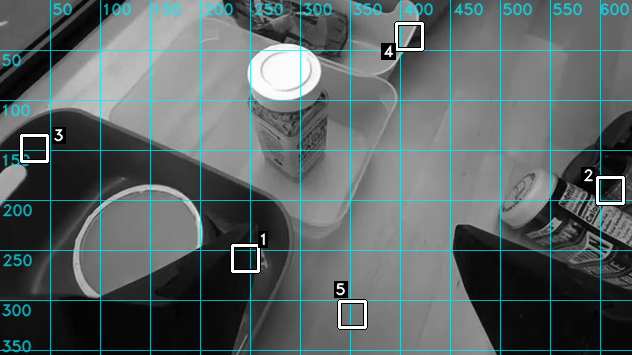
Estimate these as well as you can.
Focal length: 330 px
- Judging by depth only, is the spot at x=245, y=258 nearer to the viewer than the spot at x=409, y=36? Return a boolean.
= true
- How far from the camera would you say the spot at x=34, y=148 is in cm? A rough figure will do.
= 23
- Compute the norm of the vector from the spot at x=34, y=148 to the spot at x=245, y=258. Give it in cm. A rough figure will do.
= 23
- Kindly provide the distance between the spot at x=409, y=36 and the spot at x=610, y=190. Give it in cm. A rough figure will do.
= 20
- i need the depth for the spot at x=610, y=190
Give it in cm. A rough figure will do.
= 24
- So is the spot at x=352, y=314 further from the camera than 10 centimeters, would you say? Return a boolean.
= true
